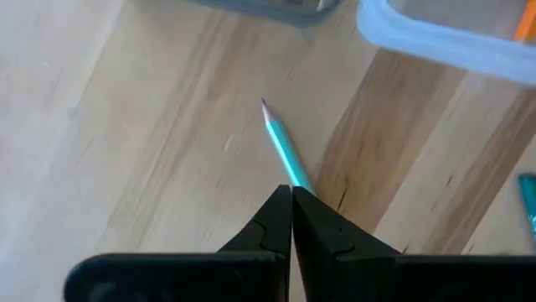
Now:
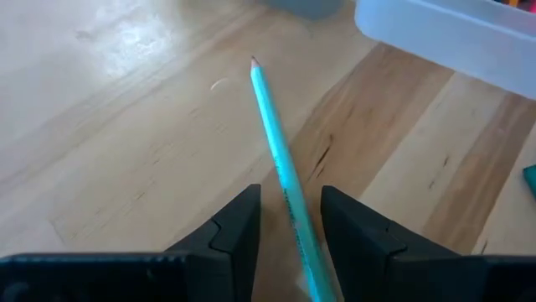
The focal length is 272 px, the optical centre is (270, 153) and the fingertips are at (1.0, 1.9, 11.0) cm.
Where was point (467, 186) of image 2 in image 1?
[465, 201]
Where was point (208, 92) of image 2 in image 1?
[225, 156]
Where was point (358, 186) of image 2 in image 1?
[372, 222]
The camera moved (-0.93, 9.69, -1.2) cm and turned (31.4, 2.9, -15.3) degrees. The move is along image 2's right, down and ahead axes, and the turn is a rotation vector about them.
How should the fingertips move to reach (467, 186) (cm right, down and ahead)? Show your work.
Same point in image 1: (465, 201)
Lens distortion: small
Corrected for the turn = (465, 201) rotated by (-31.4, -2.9, 15.3) degrees = (464, 461)
Disparity in y = 461 − 186 = 275 px
Pixels from centre = 461 − 153 = 308 px
Depth = (focal length × move down − pixels from centre × move ahead) / disparity = (272 × 9.69 − 308 × (-1.2)) / 275 = (2635.68 − (-369.6)) / 275 = 3005.28 / 275 = 10.9 cm
Right of the camera = (x − centre x) × depth / focal length = (467 − 270) × 10.9 / 272 = 7.9 cm
Down from the camera = (y − centre y) × depth / focal length = (186 − 153) × 10.9 / 272 = 1.3 cm
Offset = (right, down, depth) − fingertips = (7.9, 1.3, 10.9) − (1.0, 1.9, 11.0) = (6.9, -0.6, -0.1) cm
Is that point where the fingertips would close? no
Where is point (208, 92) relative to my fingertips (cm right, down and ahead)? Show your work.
Same point in image 1: (225, 156)
Lens distortion: small
Corrected for the turn = (225, 156) rotated by (-31.4, -2.9, 15.3) degrees = (180, 304)
Disparity in y = 304 − 92 = 212 px
Pixels from centre = 304 − 153 = 151 px
Depth = (focal length × move down − pixels from centre × move ahead) / disparity = (272 × 9.69 − 151 × (-1.2)) / 212 = (2635.68 − (-181.2)) / 212 = 2816.88 / 212 = 13.3 cm
Right of the camera = (x − centre x) × depth / focal length = (208 − 270) × 13.3 / 272 = -3.0 cm
Down from the camera = (y − centre y) × depth / focal length = (92 − 153) × 13.3 / 272 = -3.0 cm
Offset = (right, down, depth) − fingertips = (-3.0, -3.0, 13.3) − (1.0, 1.9, 11.0) = (-4.0, -4.9, 2.3) cm
Is that point where the fingertips would close? no
